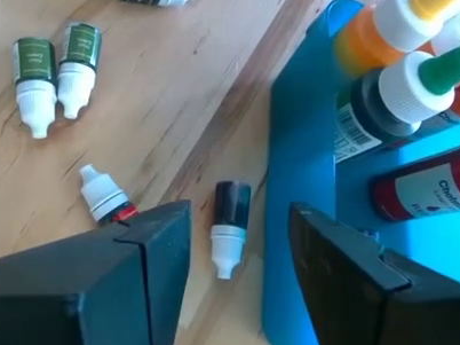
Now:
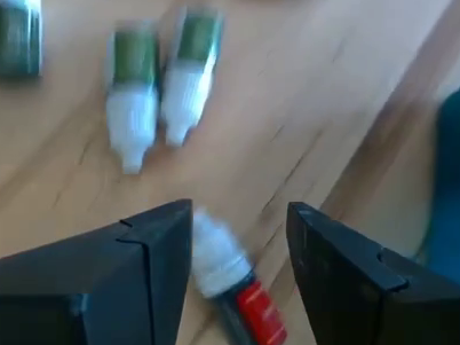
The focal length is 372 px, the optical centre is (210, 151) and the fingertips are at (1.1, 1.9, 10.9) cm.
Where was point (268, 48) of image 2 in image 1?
[140, 50]
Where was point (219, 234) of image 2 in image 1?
[104, 178]
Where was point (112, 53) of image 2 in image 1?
[17, 56]
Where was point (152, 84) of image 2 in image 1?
[50, 77]
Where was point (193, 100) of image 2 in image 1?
[81, 86]
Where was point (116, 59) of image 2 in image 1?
[20, 60]
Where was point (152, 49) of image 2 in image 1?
[49, 53]
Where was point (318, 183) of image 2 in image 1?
[184, 143]
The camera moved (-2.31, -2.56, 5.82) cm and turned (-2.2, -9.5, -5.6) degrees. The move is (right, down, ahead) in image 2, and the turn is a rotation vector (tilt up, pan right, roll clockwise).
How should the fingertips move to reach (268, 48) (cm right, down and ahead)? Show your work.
Same point in image 1: (140, 50)
Lens distortion: small
Without the rotation = (140, 50) rotated by (2.2, 9.5, 5.6) degrees = (213, 33)
Disparity in x = 213 - 268 = -55 px
Pixels from centre = 213 - 210 = 3 px
Depth = (focal length × move right - pixels from centre × move ahead) / disparity = (372 × (-2.31) - 3 × 5.82) / (-55) = (-859.32 - 17.46) / (-55) = -876.78 / (-55) = 15.9 cm
Right of the camera = (x - centre x) × depth / focal length = (268 - 210) × 15.9 / 372 = 2.5 cm
Down from the camera = (y - centre y) × depth / focal length = (48 - 151) × 15.9 / 372 = -4.4 cm
Offset = (right, down, depth) - fingertips = (2.5, -4.4, 15.9) - (1.1, 1.9, 10.9) = (1.4, -6.3, 5.0) cm
Would the fingertips close on that exact spot? no
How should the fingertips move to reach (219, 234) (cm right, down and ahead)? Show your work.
Same point in image 1: (104, 178)
Lens distortion: small
Without the rotation = (104, 178) rotated by (2.2, 9.5, 5.6) degrees = (167, 156)
Disparity in y = 156 - 234 = -78 px
Pixels from centre = 156 - 151 = 5 px
Depth = (focal length × move down - pixels from centre × move ahead) / disparity = (372 × (-2.56) - 5 × 5.82) / (-78) = (-952.32 - 29.1) / (-78) = -981.42 / (-78) = 12.6 cm
Right of the camera = (x - centre x) × depth / focal length = (219 - 210) × 12.6 / 372 = 0.3 cm
Down from the camera = (y - centre y) × depth / focal length = (234 - 151) × 12.6 / 372 = 2.8 cm
Offset = (right, down, depth) - fingertips = (0.3, 2.8, 12.6) - (1.1, 1.9, 10.9) = (-0.8, 0.9, 1.7) cm
Would the fingertips close on that exact spot? maybe
